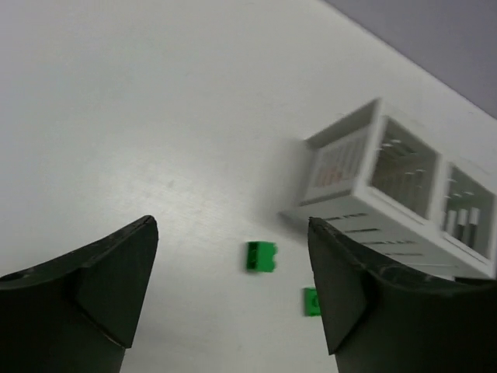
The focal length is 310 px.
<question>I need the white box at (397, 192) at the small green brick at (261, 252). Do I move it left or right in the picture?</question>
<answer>Left.</answer>
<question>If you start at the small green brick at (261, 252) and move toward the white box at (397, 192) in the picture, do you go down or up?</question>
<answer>Up.</answer>
